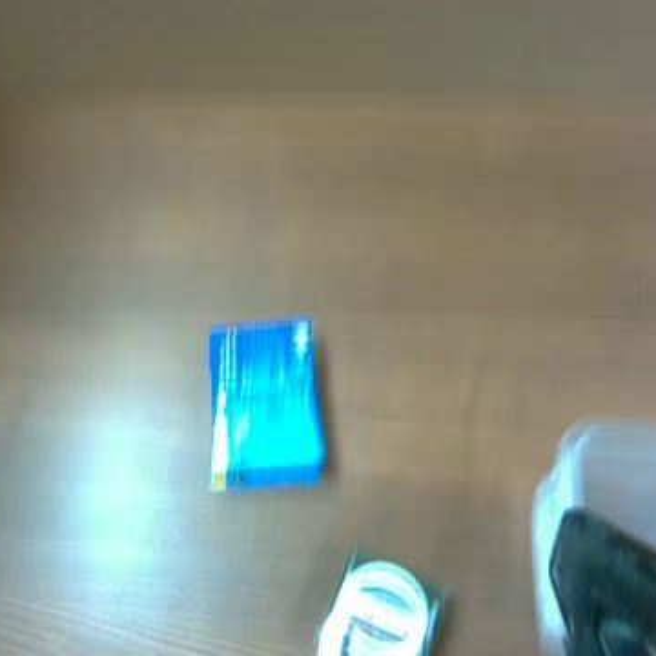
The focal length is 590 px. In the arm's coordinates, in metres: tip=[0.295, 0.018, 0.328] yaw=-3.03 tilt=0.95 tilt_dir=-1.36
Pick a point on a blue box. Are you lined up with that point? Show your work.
Blue box: pixel (266, 418)
Spot straight below the gripper: (331, 614)
Gap right in the image: about -0.043 m
Gap up in the image: about 0.131 m
Image right, in the arm's axes = (cos(yaw), sin(yaw)) = (cos(-3.03), sin(-3.03)) = (-0.994, -0.111)
Image up, in the arm's axes = (-sin(yaw), cos(yaw)) = (0.111, -0.994)
Move = gap right * image right + gap up * image up = -0.043 * (-0.994, -0.111) + 0.131 * (0.111, -0.994) = (0.057, -0.125) m
New position = tip + move = (0.295, 0.018) + (0.057, -0.125) = (0.352, -0.107) m
Distance to move = sqrt(0.057^2 + (-0.125)^2) = 0.137 m
Lined up (within 0.02 m)? 0.137 >= 0.02, so no
